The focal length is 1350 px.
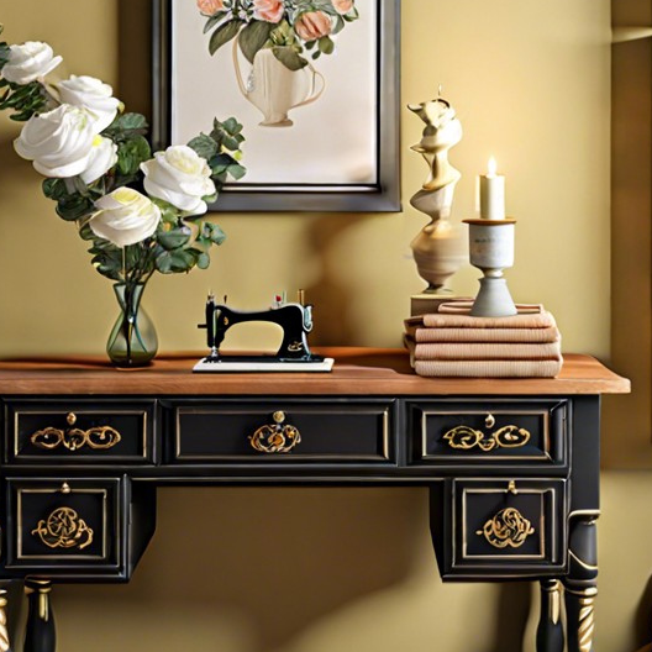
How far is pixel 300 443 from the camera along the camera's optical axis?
7.96ft

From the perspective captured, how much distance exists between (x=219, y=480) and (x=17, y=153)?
81 cm

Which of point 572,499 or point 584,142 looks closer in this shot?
point 572,499

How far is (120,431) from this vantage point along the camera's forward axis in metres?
2.44

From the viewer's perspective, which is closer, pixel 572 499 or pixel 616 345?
pixel 572 499

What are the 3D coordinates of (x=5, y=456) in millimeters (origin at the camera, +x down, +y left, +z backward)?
(233, 571, -2443)

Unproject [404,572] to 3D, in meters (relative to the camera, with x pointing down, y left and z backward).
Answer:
(0.53, -0.17, -2.88)

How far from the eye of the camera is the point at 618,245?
113 inches

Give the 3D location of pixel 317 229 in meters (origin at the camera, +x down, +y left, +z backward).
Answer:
(-0.21, 0.02, -2.88)

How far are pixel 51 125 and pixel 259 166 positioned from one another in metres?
0.51

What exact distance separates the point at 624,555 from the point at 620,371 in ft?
1.30

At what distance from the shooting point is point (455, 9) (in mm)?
2855

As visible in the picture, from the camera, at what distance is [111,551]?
2.43 metres

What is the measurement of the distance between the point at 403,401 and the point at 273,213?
64 centimetres

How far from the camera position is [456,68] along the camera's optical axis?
2.86 metres

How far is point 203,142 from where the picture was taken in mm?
2703

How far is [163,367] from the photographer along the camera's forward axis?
2.62 m

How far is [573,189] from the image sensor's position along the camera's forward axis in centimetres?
286

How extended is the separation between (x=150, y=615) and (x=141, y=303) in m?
0.67

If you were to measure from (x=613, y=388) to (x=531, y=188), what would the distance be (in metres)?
0.63

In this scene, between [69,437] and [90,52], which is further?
[90,52]
